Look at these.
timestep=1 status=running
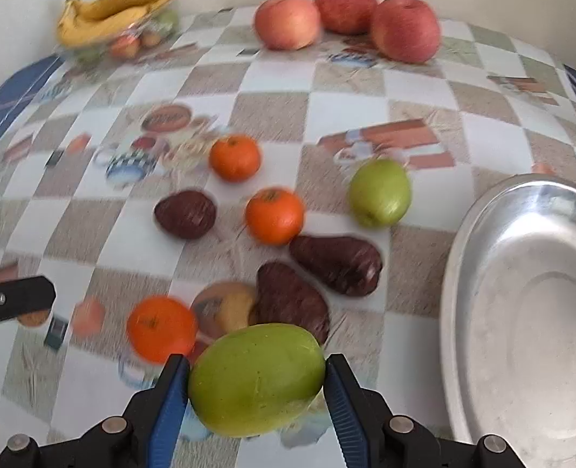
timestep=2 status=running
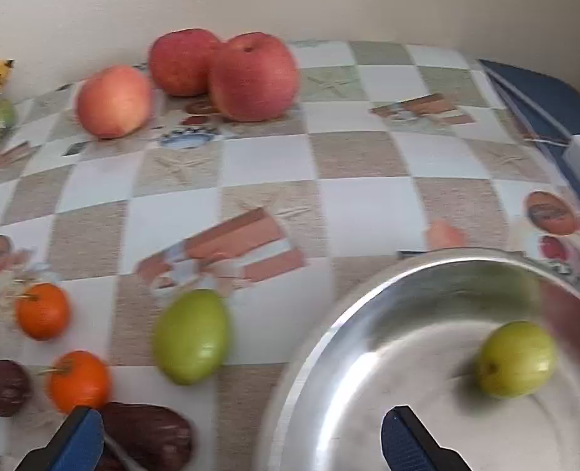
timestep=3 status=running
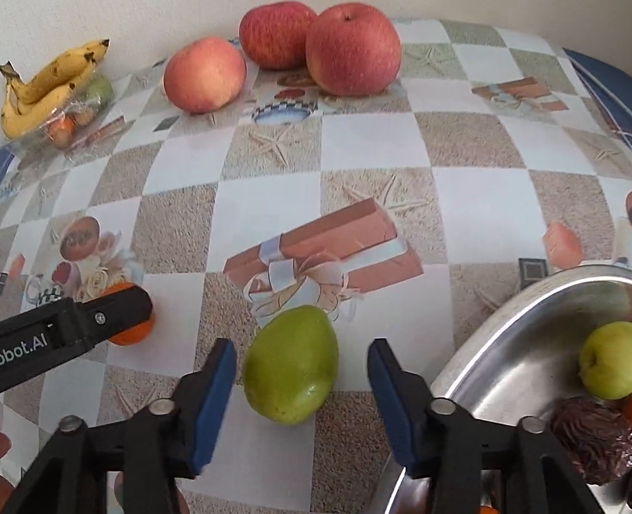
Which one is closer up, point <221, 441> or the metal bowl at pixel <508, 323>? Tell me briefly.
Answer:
Should be the metal bowl at pixel <508, 323>.
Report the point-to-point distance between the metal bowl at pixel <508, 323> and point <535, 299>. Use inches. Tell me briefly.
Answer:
Around 0.7in, point to point.
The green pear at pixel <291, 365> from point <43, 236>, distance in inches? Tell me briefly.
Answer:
roughly 10.6in
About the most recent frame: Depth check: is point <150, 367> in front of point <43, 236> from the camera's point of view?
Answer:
yes
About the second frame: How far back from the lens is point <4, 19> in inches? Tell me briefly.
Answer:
Approximately 12.4in.
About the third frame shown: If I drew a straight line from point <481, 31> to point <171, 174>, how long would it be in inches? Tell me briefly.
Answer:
~13.3in
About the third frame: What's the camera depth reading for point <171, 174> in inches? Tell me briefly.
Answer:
Approximately 8.2in.
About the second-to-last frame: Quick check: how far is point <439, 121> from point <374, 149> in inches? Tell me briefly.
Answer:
About 3.7in, straight-line.
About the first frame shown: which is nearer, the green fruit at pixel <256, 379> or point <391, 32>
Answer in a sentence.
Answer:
The nearer one is the green fruit at pixel <256, 379>.
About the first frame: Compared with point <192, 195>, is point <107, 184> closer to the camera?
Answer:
no
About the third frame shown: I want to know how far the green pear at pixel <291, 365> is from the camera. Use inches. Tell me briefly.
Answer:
About 4.4in from the camera.
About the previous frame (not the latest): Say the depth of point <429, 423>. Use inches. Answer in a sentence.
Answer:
Its depth is about 6.5in.
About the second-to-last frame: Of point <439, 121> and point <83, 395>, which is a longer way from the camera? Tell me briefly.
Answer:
Probably point <439, 121>.
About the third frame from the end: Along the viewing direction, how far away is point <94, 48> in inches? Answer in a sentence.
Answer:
Point <94, 48> sits about 13.4in away.
